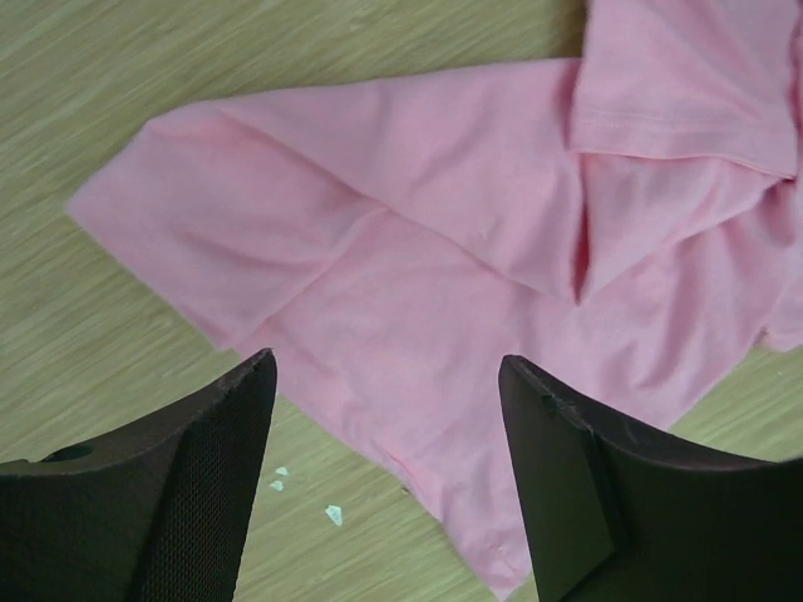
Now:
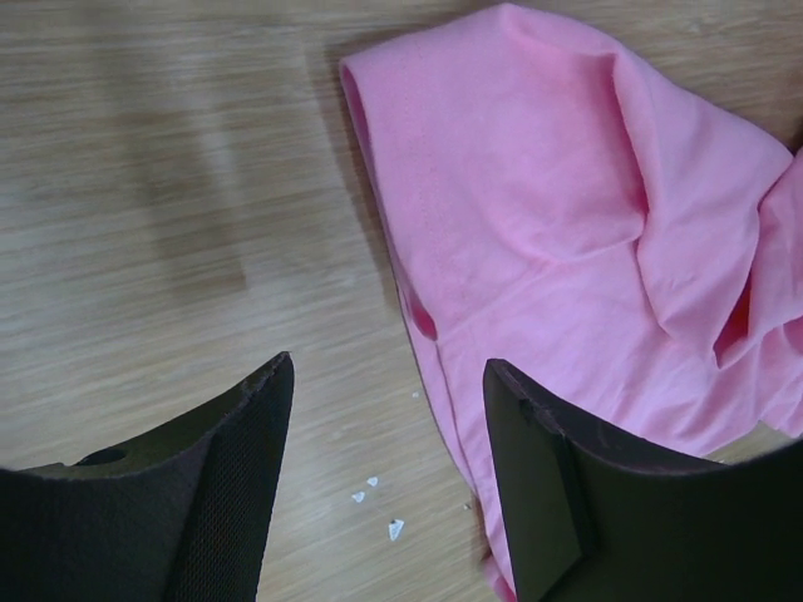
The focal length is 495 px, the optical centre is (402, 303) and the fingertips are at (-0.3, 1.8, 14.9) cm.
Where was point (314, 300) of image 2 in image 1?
[152, 341]
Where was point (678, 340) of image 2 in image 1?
[532, 287]
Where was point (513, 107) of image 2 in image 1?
[203, 172]
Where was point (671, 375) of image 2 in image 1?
[572, 321]
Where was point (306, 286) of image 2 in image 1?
[141, 334]
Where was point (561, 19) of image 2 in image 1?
[185, 108]
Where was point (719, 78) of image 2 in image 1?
[420, 41]
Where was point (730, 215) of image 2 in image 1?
[476, 153]
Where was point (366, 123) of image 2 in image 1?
[103, 233]
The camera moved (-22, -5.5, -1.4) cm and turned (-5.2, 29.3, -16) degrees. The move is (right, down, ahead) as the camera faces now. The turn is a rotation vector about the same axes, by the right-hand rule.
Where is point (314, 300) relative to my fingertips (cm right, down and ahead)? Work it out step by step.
Same point in image 1: (152, 341)
Lens distortion: small
With the camera's turn undone = (152, 341) rotated by (5.2, -29.3, 16) degrees = (-327, 141)
Parallax in x = -327 - 314 = -641 px
Pixels from centre = -327 - 402 = -729 px
Depth = (focal length * move right - pixels from centre * move ahead) / parallax = (495 * (-22) - (-729) * (-1.4)) / (-641) = (-10890 - 1020.6) / (-641) = -11910.6 / (-641) = 18.6 cm
Right of the camera = (x - centre x) * depth / focal length = (314 - 402) * 18.6 / 495 = -3.3 cm
Down from the camera = (y - centre y) * depth / focal length = (300 - 303) * 18.6 / 495 = -0.1 cm
Offset = (right, down, depth) - fingertips = (-3.3, -0.1, 18.6) - (-0.3, 1.8, 14.9) = (-3.0, -1.9, 3.7) cm
Between the fingers? no
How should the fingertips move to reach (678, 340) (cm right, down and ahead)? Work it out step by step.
Same point in image 1: (532, 287)
Lens distortion: small
With the camera's turn undone = (532, 287) rotated by (5.2, -29.3, 16) degrees = (282, 242)
Parallax in x = 282 - 678 = -396 px
Pixels from centre = 282 - 402 = -120 px
Depth = (focal length * move right - pixels from centre * move ahead) / parallax = (495 * (-22) - (-120) * (-1.4)) / (-396) = (-10890 - 168) / (-396) = -11058 / (-396) = 27.9 cm
Right of the camera: about 15.7 cm
Down from the camera: about 2.1 cm
Offset = (right, down, depth) - fingertips = (15.7, 2.1, 27.9) - (-0.3, 1.8, 14.9) = (16.0, 0.3, 13.0) cm
Between the fingers? no
